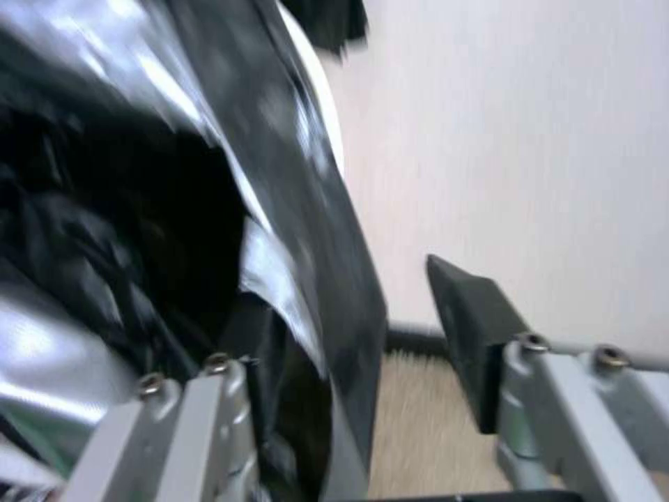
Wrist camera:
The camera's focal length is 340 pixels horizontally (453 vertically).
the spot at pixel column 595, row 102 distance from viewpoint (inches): 16.8
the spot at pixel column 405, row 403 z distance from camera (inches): 21.6
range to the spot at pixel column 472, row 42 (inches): 16.3
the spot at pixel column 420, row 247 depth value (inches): 21.5
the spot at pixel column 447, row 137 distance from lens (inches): 18.4
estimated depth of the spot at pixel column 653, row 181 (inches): 18.1
